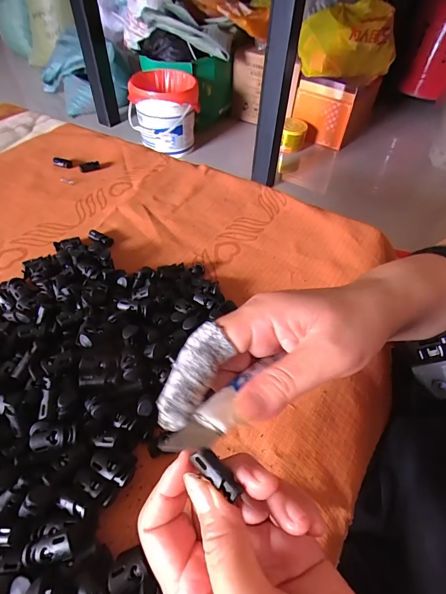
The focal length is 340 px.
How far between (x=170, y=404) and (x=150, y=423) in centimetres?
8.2

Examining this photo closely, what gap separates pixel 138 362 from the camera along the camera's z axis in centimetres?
24.5

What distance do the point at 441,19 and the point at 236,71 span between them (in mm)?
1016

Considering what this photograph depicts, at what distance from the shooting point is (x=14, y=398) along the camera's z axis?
0.210 m

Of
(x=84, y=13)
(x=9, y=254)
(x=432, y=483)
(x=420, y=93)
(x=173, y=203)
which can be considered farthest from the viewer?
(x=420, y=93)

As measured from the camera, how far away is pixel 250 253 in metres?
0.370

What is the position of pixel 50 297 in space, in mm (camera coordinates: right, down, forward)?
(-148, 1, 287)

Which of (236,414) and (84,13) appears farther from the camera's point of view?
(84,13)

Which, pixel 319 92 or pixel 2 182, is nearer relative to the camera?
pixel 2 182

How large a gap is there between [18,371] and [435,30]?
2230mm

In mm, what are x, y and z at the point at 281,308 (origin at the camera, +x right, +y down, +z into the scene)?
(31, 6, 176)

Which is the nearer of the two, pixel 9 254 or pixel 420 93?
pixel 9 254

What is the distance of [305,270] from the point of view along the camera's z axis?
1.175 feet

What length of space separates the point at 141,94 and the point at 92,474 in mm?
1348

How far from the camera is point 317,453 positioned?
24.0cm

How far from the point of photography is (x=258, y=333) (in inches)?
6.94

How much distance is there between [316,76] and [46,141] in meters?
1.372

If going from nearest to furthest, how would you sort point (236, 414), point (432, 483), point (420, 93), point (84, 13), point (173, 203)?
point (236, 414), point (432, 483), point (173, 203), point (84, 13), point (420, 93)

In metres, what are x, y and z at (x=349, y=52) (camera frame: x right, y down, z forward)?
(0.499, -0.962, 1.318)

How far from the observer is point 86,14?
1233 mm

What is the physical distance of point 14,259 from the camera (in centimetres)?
35.1

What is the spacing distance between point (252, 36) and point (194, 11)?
0.249 m

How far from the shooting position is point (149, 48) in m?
1.404
